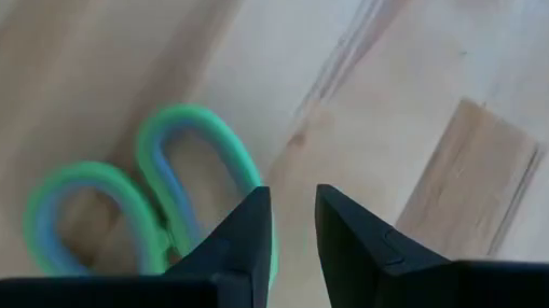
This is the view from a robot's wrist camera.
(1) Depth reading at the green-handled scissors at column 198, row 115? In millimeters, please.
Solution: ~110 millimeters
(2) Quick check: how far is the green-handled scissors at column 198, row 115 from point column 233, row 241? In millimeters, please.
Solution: ~53 millimeters
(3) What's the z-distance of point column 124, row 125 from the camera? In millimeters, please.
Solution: ~111 millimeters
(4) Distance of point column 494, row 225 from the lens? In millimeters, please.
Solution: ~130 millimeters
